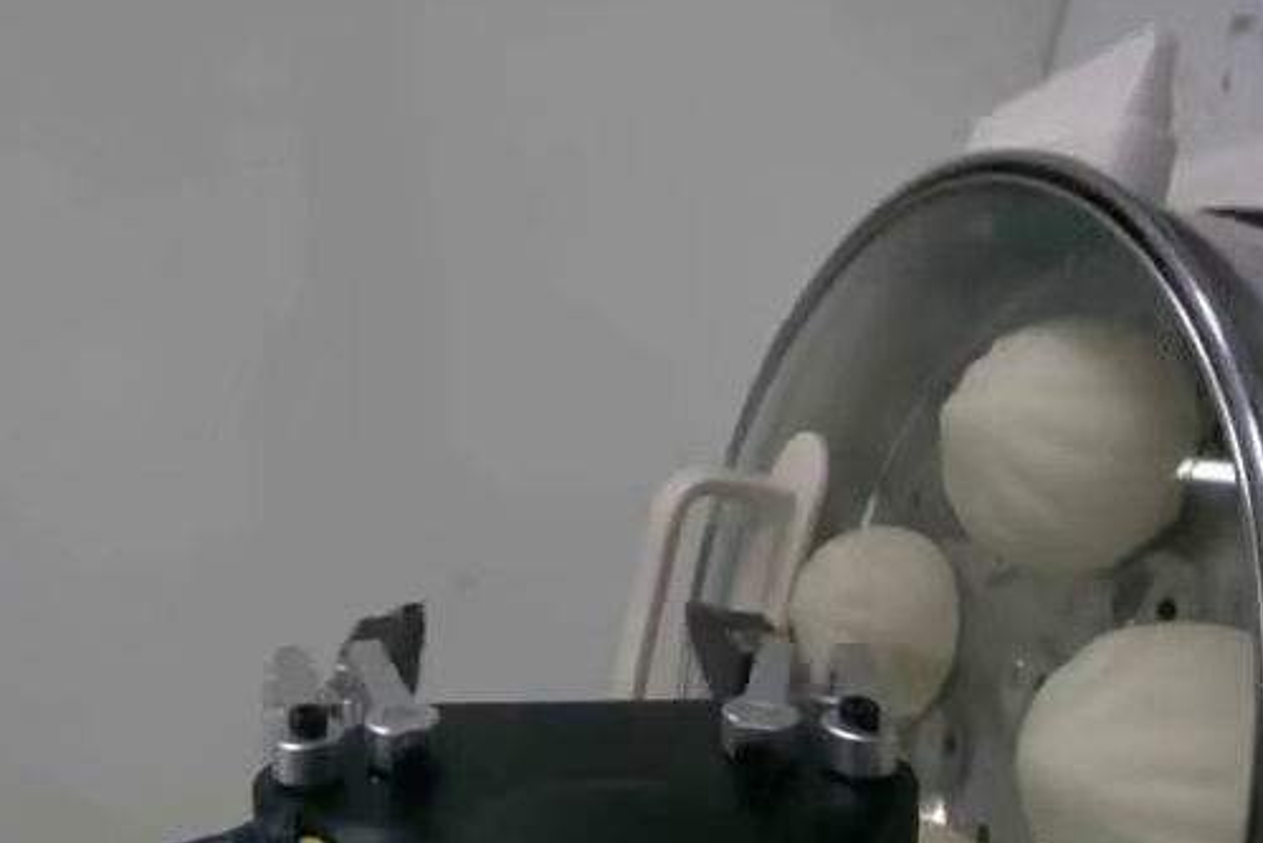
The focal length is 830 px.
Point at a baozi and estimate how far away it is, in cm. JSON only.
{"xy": [1071, 408], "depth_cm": 23.1}
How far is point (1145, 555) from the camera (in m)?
0.234
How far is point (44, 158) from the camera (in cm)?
53.7
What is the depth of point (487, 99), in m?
0.550
